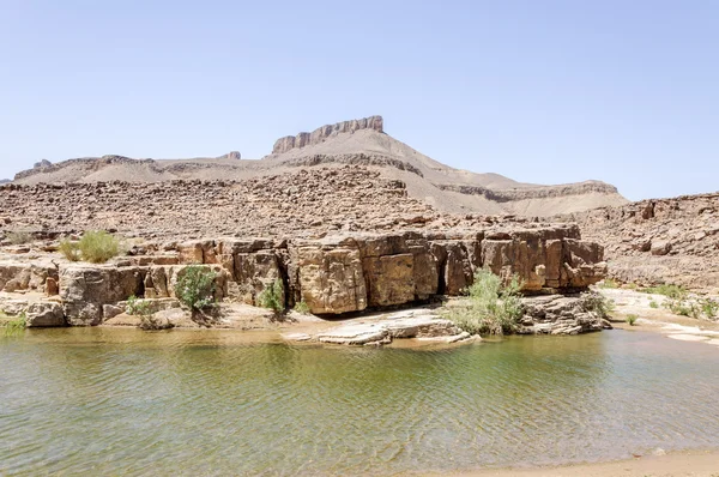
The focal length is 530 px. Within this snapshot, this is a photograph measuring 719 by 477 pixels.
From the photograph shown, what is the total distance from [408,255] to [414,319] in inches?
137

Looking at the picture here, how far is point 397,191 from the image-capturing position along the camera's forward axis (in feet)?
167

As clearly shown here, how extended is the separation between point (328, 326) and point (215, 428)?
10.8 metres

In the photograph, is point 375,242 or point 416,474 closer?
point 416,474

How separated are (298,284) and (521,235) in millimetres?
11131

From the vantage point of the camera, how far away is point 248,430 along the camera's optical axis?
1073cm

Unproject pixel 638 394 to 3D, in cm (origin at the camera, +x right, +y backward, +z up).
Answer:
(730, -1387, -410)

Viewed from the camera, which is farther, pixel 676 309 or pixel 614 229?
pixel 614 229

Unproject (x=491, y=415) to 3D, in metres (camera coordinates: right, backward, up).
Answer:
(2.99, -11.95, -3.99)

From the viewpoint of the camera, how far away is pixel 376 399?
1302 cm

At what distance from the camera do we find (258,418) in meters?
11.4

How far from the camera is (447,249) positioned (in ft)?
83.3

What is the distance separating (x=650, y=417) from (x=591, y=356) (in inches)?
253

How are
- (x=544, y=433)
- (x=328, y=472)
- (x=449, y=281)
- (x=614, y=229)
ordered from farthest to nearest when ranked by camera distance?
(x=614, y=229)
(x=449, y=281)
(x=544, y=433)
(x=328, y=472)

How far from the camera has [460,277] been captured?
25297mm

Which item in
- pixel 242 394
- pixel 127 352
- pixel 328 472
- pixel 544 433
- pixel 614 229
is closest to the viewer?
pixel 328 472

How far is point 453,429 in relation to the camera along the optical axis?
11031 millimetres

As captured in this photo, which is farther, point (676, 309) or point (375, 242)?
point (676, 309)

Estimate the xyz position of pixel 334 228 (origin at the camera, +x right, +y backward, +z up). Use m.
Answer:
(-1.49, -32.06, 0.62)

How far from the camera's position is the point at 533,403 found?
12.9 meters

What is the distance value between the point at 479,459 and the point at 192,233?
27163mm

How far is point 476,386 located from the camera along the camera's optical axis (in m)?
14.2

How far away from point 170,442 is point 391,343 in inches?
416
